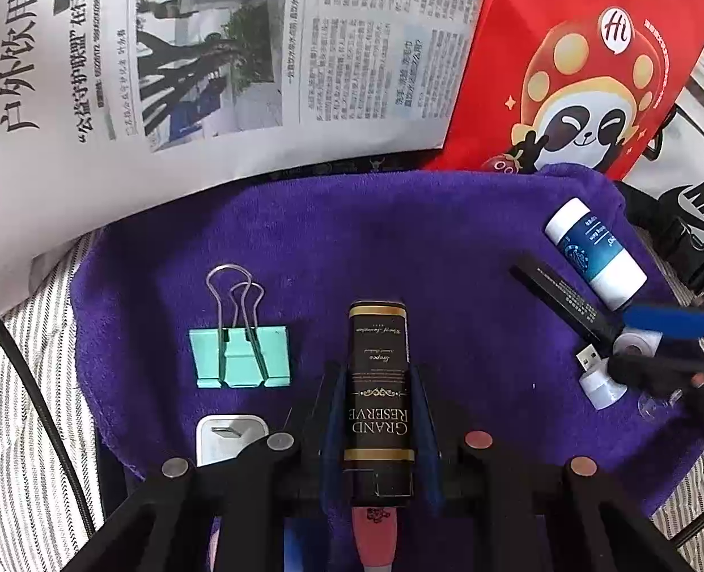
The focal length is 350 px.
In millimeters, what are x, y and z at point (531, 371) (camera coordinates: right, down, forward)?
(92, 44, 158)

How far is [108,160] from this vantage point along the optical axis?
9.9cm

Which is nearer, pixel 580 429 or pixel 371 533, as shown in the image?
pixel 371 533

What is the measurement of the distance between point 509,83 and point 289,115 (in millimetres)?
123

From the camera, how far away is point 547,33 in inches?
5.07

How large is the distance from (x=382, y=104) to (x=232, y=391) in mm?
147

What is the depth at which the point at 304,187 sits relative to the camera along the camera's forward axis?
0.16 metres

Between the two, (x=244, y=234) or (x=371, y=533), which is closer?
(x=371, y=533)

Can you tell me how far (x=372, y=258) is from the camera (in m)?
0.18

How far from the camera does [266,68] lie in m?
0.12

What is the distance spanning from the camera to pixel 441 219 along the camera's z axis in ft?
0.63

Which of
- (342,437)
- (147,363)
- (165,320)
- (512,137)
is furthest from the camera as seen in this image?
(512,137)

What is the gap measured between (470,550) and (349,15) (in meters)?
0.23

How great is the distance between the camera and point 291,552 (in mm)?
92

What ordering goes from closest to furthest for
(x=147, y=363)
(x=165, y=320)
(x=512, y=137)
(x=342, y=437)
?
(x=342, y=437) → (x=147, y=363) → (x=165, y=320) → (x=512, y=137)

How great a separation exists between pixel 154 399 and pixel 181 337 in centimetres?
3.5

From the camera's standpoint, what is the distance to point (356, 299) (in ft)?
0.56

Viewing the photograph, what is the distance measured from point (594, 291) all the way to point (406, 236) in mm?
132

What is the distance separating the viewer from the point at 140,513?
5.2 cm

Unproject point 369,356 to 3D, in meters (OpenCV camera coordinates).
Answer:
(0.006, 0.025, 0.121)

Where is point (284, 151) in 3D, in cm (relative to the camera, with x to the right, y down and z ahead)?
(-3.1, -6.1, 14.7)

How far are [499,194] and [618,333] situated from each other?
4.54 inches
